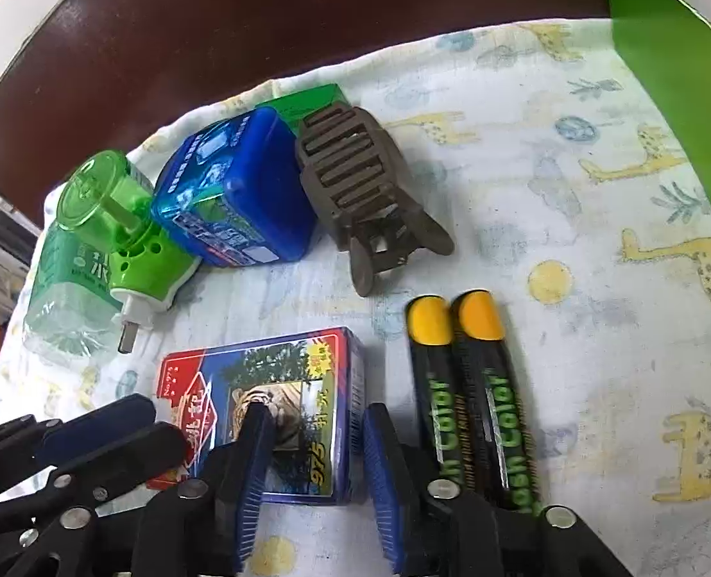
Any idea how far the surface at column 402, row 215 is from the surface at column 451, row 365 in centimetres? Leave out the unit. 5.0
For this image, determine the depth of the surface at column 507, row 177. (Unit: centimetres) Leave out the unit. 15.5
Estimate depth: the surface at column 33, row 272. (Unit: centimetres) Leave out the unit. 33.5
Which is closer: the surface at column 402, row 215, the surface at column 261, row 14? surface at column 402, row 215
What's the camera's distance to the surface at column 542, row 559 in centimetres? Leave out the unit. 5.7
